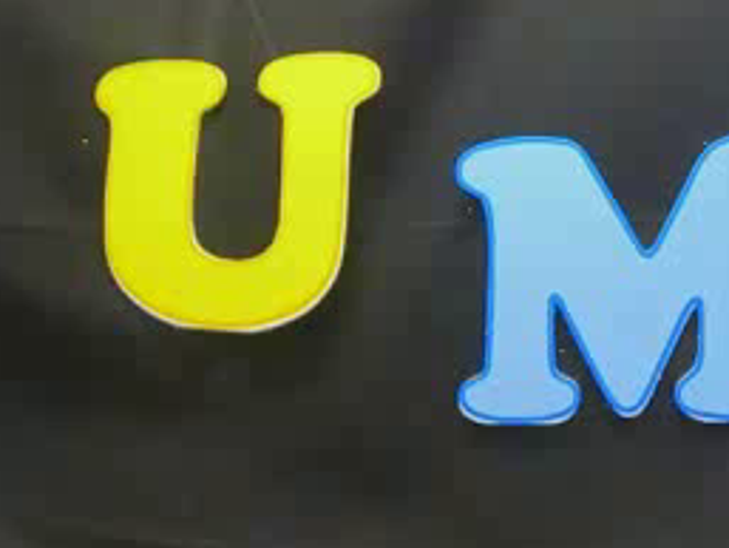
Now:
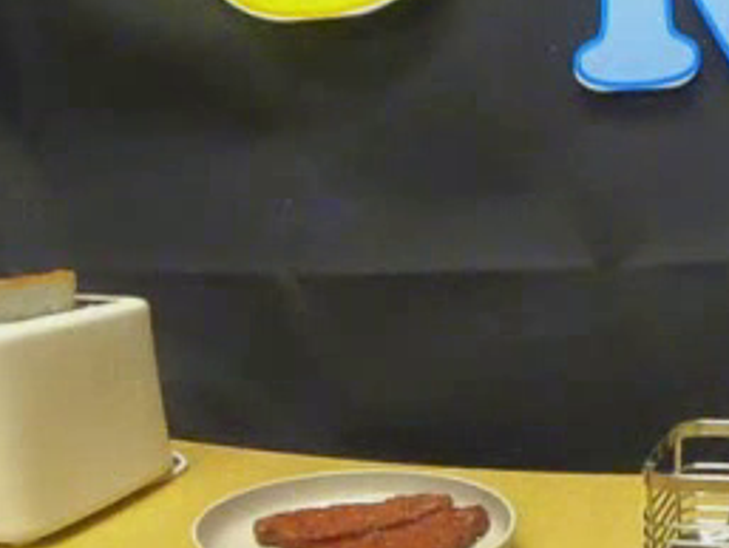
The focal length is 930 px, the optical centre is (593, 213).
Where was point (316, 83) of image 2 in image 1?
[220, 373]
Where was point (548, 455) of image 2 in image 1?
out of view
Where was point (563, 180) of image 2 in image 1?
[449, 495]
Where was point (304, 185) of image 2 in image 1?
[210, 480]
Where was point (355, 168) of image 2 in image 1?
[256, 471]
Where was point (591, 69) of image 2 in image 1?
[475, 403]
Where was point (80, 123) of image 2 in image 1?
[2, 385]
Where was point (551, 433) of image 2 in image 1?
out of view
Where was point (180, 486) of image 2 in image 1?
out of view
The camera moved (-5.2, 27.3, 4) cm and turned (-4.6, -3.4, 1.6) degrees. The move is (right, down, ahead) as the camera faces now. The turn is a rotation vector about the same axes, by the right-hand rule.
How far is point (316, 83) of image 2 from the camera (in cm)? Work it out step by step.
In image 1: (220, 373)
Lens distortion: too large to triangulate
Depth by eye ≈ 83.4 cm
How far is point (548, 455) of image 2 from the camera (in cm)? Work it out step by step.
In image 1: out of view, so can't triangulate
Depth by eye ≈ 79.1 cm
